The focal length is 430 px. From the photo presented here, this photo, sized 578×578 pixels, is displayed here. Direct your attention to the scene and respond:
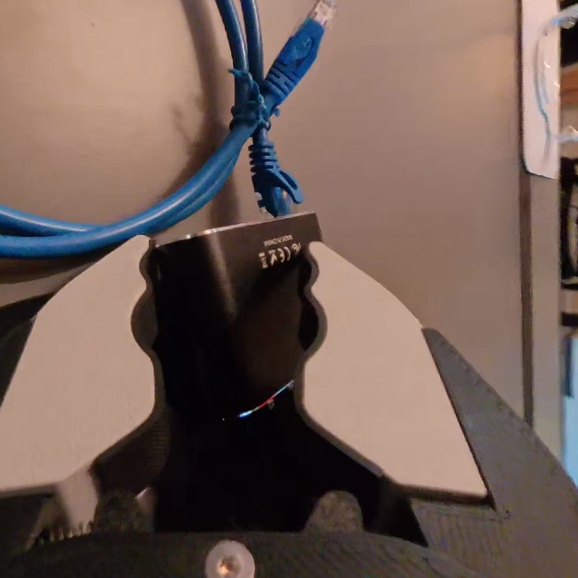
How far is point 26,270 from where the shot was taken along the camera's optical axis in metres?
0.11

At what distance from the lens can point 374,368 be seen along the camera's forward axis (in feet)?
0.28

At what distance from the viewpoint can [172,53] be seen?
146 mm

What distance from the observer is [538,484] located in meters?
0.07

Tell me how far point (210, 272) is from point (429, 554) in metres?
0.08

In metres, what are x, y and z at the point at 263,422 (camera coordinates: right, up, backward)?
(-0.009, -0.041, -0.136)

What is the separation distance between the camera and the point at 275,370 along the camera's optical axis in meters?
0.13

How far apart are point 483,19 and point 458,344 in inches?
11.10

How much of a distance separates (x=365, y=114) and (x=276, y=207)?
0.12m

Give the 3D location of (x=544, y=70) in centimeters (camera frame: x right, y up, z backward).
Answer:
(28.0, 24.8, -52.1)

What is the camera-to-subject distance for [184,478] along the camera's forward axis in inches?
5.09

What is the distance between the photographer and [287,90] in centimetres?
15.7

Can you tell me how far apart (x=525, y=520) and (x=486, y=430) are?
0.01 meters

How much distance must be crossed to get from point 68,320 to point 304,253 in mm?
64

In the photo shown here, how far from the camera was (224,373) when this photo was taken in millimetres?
120

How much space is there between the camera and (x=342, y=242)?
0.24 meters

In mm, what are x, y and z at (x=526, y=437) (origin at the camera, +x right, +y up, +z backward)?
(37, -24, -77)
